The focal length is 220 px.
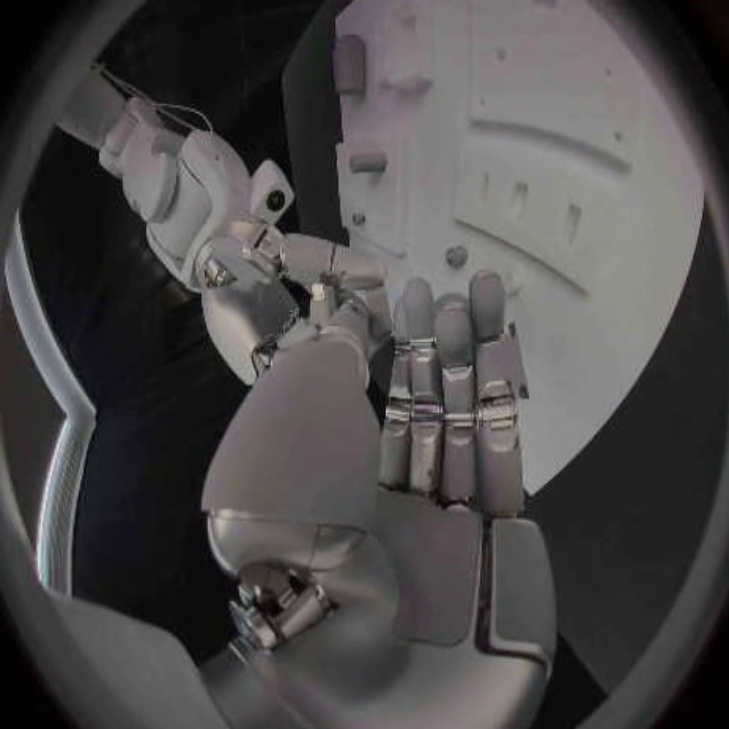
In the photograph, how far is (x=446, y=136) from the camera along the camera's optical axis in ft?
0.41

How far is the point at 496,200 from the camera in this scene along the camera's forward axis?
0.372 feet

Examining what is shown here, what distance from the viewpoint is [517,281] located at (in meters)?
0.12

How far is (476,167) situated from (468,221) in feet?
0.11

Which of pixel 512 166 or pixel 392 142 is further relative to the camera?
pixel 392 142

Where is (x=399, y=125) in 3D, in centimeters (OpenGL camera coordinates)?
(3.2, 18.7, -15.8)

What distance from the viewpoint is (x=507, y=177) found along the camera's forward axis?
99 mm

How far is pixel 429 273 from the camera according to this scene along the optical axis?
209 mm

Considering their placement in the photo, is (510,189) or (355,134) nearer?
(510,189)

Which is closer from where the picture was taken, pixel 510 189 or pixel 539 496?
pixel 510 189

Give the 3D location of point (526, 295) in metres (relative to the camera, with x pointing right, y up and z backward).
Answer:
(0.117, 0.041, -0.126)

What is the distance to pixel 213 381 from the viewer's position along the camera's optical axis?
3.610 ft

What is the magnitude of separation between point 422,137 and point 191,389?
149.3 centimetres

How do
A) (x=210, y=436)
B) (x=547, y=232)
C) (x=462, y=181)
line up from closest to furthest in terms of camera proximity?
(x=547, y=232) → (x=462, y=181) → (x=210, y=436)

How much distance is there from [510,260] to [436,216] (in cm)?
7.7

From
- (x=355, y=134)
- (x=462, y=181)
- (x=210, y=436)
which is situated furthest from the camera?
(x=210, y=436)

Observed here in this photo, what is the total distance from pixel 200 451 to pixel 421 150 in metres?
1.14

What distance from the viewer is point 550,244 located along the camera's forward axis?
0.304 feet

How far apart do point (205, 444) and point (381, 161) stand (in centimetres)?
109.8

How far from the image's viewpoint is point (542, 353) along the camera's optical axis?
12.8 cm

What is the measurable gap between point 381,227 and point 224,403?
1.10 metres

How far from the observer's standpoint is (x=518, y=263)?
0.12 metres

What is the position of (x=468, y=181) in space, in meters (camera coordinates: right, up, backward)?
(0.076, 0.109, -0.126)
